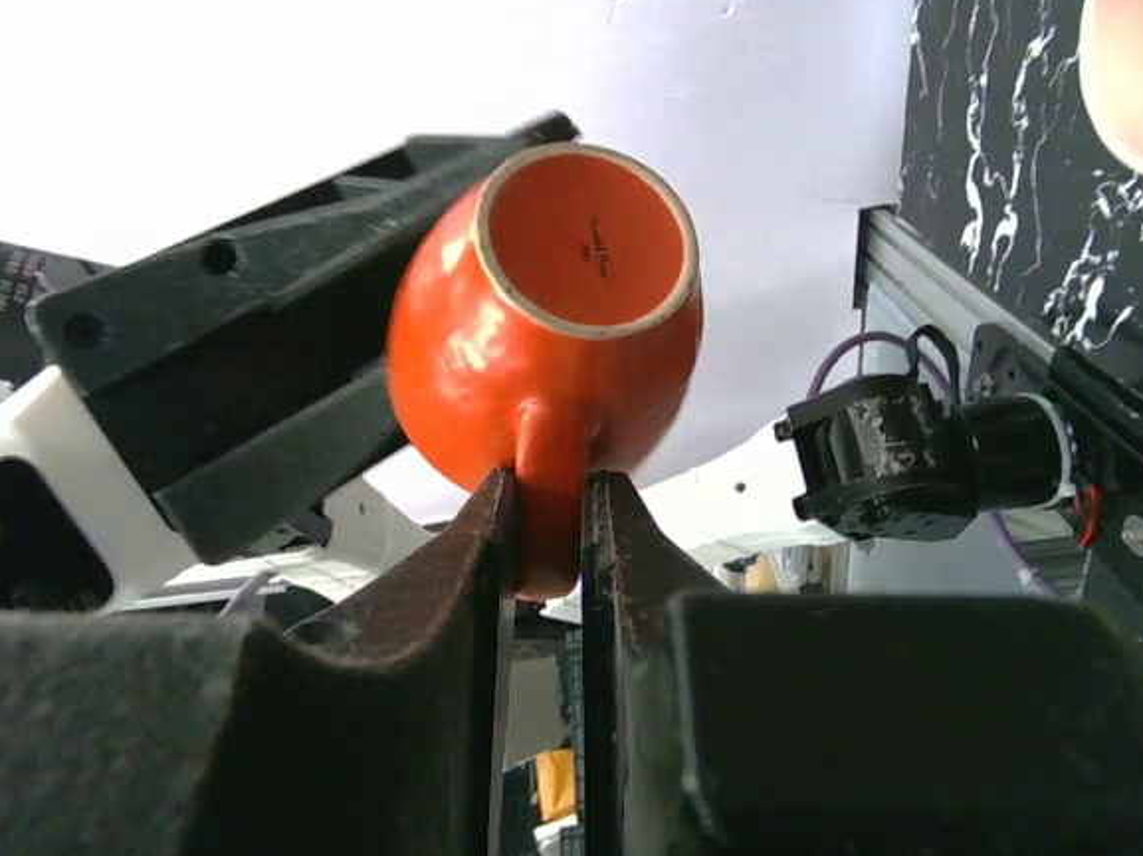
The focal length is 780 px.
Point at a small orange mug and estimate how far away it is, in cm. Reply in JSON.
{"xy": [545, 327], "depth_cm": 12.6}
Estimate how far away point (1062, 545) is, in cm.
45.1
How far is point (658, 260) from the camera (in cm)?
13.6
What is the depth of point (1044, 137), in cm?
41.7
